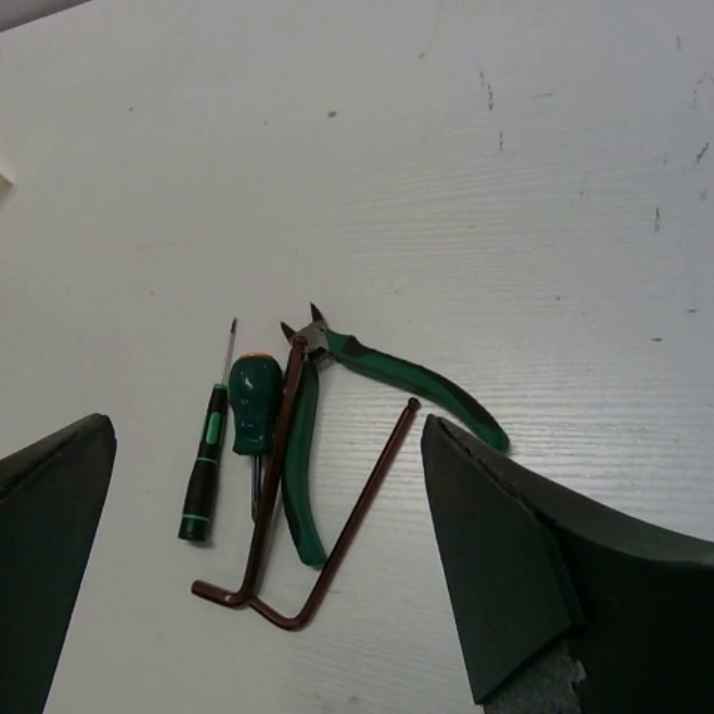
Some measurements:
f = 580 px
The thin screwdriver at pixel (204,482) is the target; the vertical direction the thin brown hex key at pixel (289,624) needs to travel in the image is up.
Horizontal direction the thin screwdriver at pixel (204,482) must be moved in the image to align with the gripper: right.
